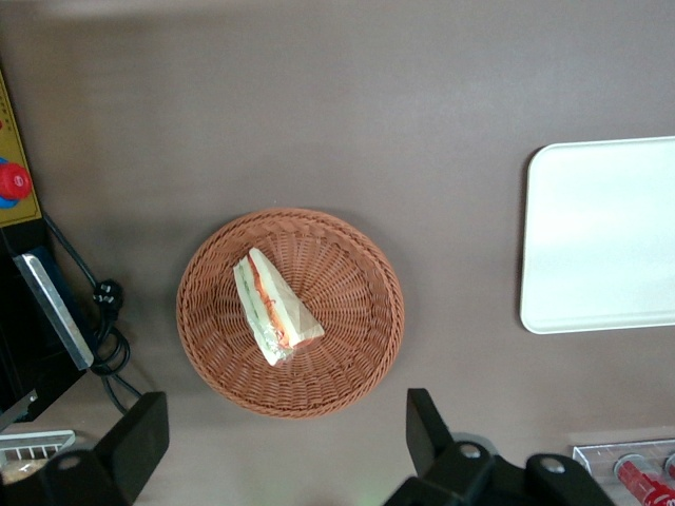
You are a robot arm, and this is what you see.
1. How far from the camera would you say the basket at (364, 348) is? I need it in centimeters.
About 57.6 cm.
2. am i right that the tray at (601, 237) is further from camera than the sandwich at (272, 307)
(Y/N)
Y.
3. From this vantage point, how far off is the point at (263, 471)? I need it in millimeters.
About 657 mm.
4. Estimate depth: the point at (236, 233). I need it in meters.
About 0.503 m.
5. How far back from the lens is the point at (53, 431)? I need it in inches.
About 24.8 in.
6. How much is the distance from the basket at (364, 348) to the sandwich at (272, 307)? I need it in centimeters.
About 16.4 cm.
